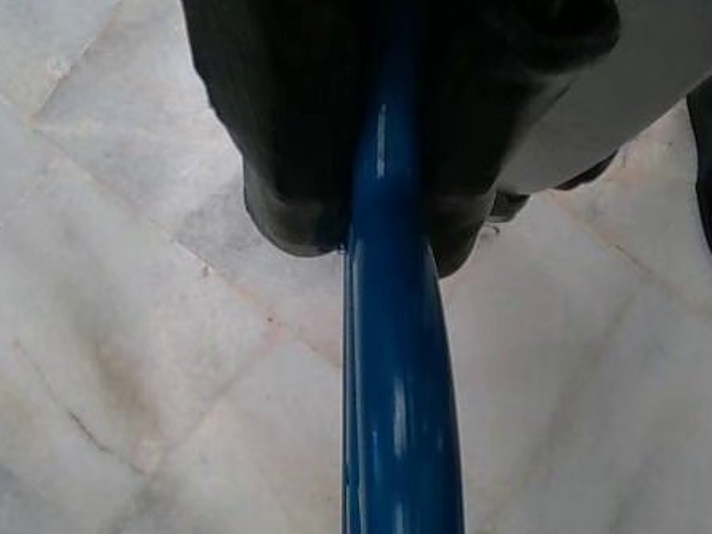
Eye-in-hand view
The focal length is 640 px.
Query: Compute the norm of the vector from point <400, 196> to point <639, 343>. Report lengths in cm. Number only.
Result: 52.0
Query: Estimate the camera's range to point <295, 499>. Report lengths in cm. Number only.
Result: 53.4
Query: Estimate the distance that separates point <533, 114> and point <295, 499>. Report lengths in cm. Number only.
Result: 51.6
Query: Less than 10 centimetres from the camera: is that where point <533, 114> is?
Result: yes
